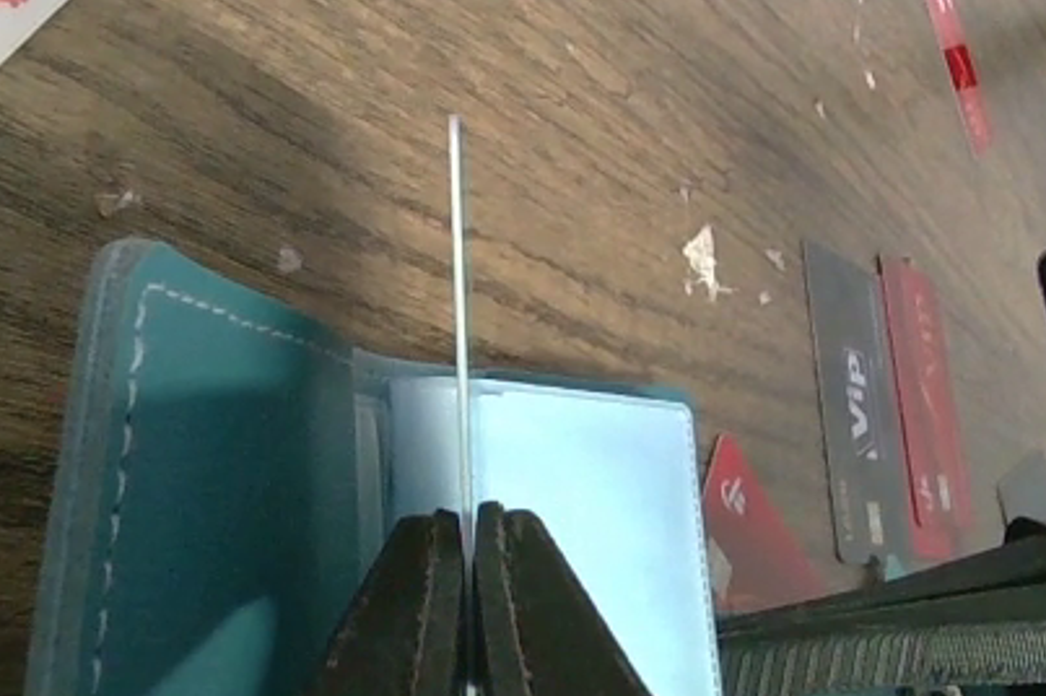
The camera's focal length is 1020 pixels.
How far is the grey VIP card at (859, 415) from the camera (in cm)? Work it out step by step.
Physical size: about 8.3 cm
Endpoints: (841, 259), (876, 556)
Size in the image = sqrt((876 - 841)^2 + (556 - 259)^2) = 299 px
Distance from the camera = focal length * physical size / size in the image = 1020 * 8.3 / 299 = 28.3 cm
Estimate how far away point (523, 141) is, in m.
0.186
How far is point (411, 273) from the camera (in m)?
0.155
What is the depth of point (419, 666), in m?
0.066
